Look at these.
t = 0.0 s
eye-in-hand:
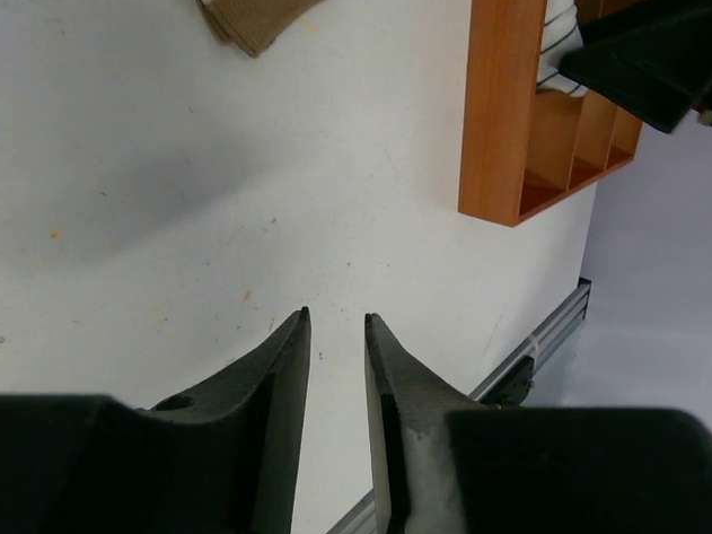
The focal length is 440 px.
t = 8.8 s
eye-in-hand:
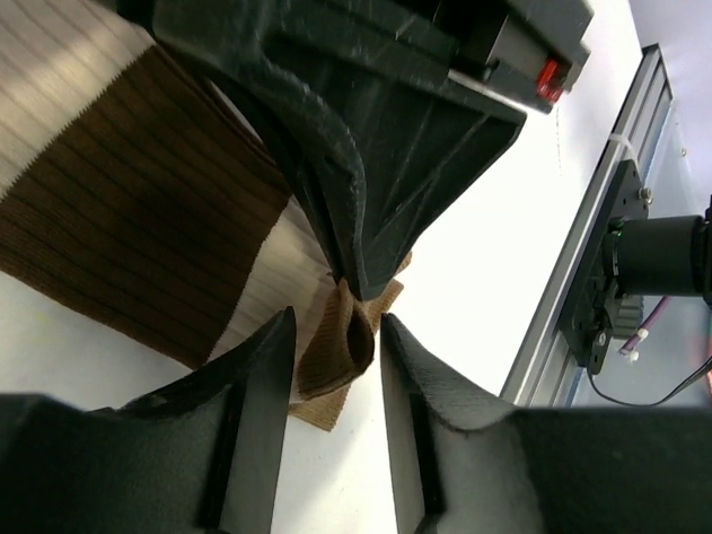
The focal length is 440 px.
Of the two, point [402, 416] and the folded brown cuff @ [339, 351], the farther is the folded brown cuff @ [339, 351].
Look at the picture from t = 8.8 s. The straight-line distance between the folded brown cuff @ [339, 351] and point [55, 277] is 0.084 metres.
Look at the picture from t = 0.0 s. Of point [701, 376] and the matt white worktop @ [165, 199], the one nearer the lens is the matt white worktop @ [165, 199].
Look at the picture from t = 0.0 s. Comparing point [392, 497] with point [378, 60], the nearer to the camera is point [392, 497].
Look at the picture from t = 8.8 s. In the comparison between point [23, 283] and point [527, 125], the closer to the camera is point [23, 283].
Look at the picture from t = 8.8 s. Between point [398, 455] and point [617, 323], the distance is 0.370 metres.
